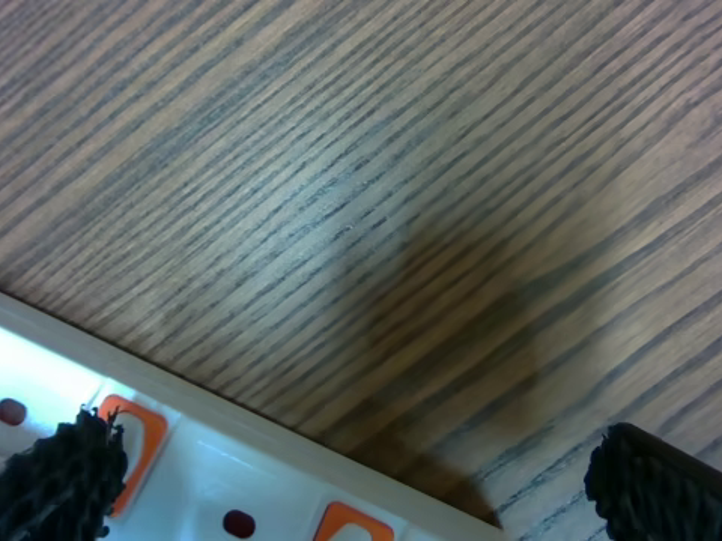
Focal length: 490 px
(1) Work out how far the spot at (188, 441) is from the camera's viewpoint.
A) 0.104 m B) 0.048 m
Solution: A)
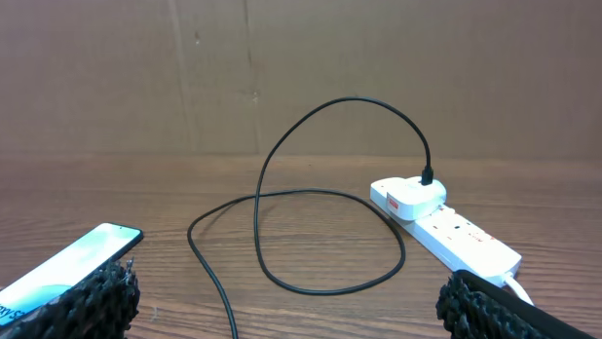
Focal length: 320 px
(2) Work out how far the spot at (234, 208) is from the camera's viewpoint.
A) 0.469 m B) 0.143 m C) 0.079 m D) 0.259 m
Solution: A)
